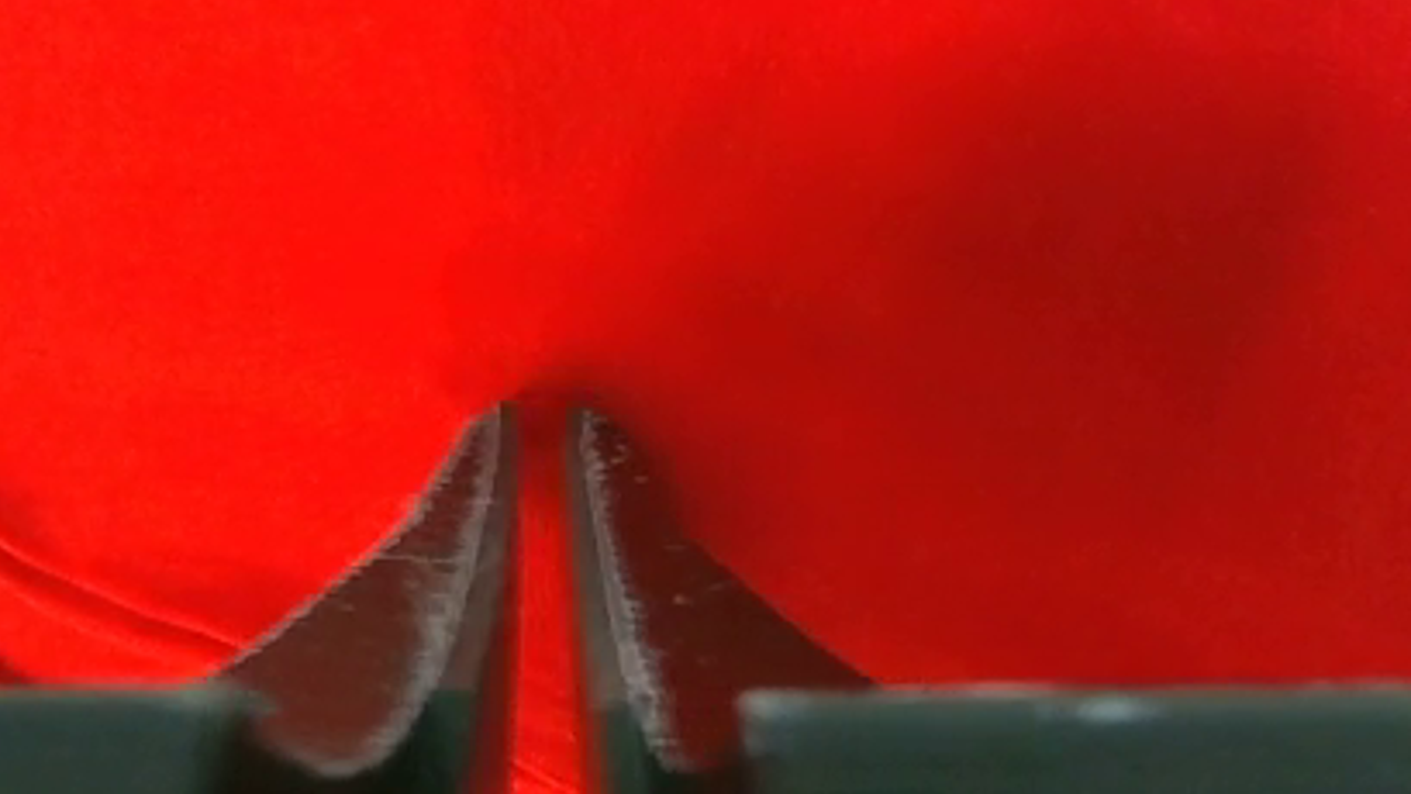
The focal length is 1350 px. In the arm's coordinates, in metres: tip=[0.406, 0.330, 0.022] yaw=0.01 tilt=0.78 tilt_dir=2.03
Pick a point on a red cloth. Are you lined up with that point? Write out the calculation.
Red cloth: at (39, 139)
Spot straight below the gripper: (542, 453)
Error right in the picture ≈ -0.071 m
Error up in the picture ≈ 0.032 m
Picture right, in the arm's axes = (cos(yaw), sin(yaw)) = (cos(0.01), sin(0.01)) = (1.000, 0.010)
Picture up, in the arm's axes = (-sin(yaw), cos(yaw)) = (-0.010, 1.000)
Move = error right × picture right + error up × picture up = -0.071 × (1.000, 0.010) + 0.032 × (-0.010, 1.000) = (-0.071, 0.031) m
New position = tip + move = (0.406, 0.330) + (-0.071, 0.031) = (0.335, 0.361) m
Length of the move = √((-0.071)² + 0.031²) = 0.077 m
Lined up (within 0.02 m)? 0.077 ≥ 0.02, so no
